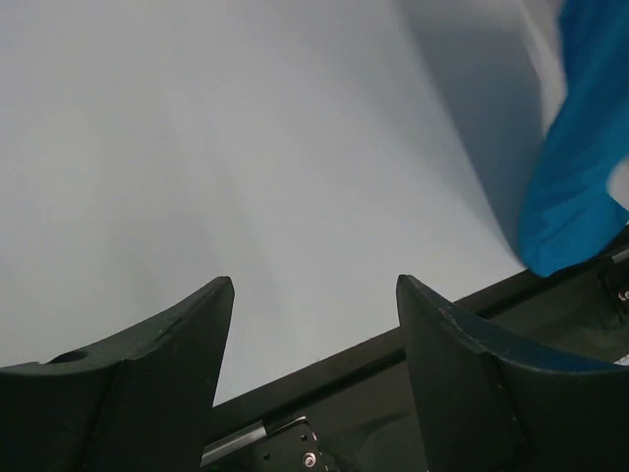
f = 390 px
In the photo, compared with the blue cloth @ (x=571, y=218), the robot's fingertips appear lower.
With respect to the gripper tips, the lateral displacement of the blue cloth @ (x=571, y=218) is 30.0 centimetres right.
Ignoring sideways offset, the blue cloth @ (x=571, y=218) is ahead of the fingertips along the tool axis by 22.0 centimetres.
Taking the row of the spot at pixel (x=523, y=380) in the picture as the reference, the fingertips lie above it.
